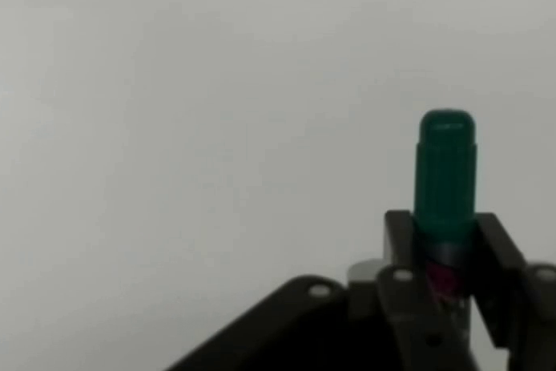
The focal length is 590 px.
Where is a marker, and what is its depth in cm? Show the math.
Location: (448, 150)
Endpoints: (415, 222), (474, 224)
Size in pixels = sqrt((474 - 415)^2 + (224 - 222)^2) = 59 px
Physical size: about 1.6 cm
Depth = focal length * physical size / size in pixels = 590 * 1.6 / 59 = 16.0 cm
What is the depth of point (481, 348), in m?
0.326
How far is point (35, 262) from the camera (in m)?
0.326
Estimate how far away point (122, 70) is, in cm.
31.3
